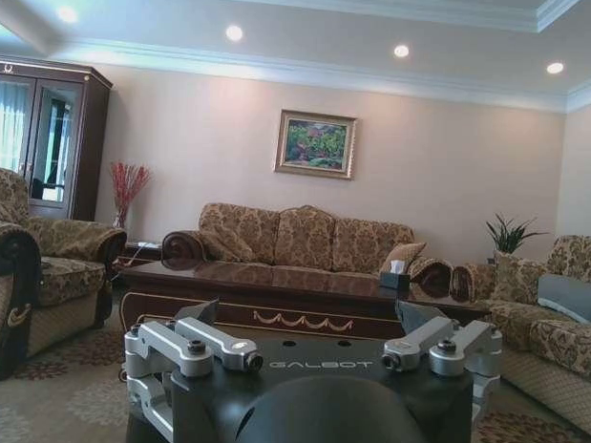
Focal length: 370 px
Based on this photo, what's the distance between the spot at pixel (31, 244) and the spot at pixel (430, 112), in feet? -> About 11.8 ft
Estimate depth: the spot at pixel (430, 112). (in feet) -> About 12.6 ft
Of the spot at pixel (401, 187) and the spot at pixel (31, 244), which has the smaller depth? -> The spot at pixel (31, 244)
Which is closer to the camera if you compare the spot at pixel (36, 362) and the spot at pixel (580, 148)? -> The spot at pixel (36, 362)
